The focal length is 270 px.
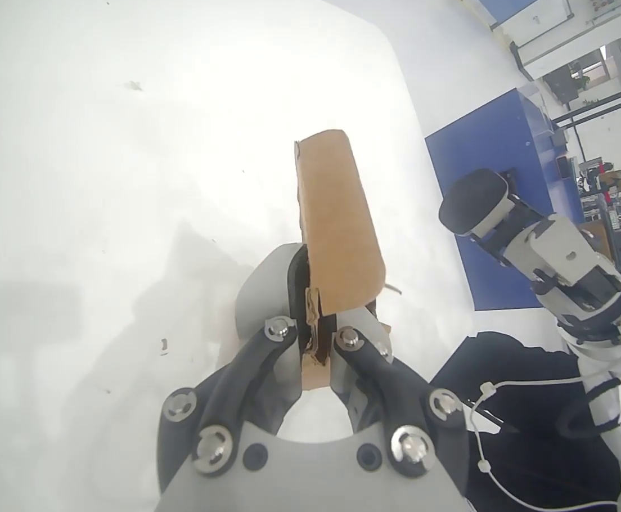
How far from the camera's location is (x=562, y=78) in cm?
489.6

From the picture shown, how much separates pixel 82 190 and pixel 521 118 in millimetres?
630

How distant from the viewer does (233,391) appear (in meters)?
0.07

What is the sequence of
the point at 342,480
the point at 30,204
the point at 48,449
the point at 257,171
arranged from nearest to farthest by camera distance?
the point at 342,480
the point at 48,449
the point at 30,204
the point at 257,171

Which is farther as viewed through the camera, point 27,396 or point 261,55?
point 261,55

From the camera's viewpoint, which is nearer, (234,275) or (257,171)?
(234,275)

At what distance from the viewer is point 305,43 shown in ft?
1.20

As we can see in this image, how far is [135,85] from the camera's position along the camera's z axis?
220mm

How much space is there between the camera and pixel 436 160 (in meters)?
0.57

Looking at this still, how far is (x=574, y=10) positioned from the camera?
3710mm

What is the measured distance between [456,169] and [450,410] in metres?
0.58

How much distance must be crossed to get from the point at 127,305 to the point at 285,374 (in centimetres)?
15.5

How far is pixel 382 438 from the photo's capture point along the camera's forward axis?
0.191 ft

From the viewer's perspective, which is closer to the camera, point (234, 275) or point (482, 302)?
point (234, 275)

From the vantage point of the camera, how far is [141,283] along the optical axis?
0.19 metres

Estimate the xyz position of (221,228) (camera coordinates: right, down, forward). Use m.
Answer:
(-0.079, -0.024, 0.240)

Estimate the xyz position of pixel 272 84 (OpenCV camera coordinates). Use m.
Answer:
(-0.043, -0.196, 0.313)

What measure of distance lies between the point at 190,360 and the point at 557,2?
638.9 cm

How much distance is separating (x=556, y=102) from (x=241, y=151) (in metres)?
7.86

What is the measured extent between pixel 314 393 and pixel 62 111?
0.31 metres

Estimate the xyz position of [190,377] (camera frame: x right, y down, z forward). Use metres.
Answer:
(-0.092, 0.092, 0.199)

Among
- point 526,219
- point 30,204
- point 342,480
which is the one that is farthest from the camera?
point 526,219

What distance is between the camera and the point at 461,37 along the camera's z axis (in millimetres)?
3103
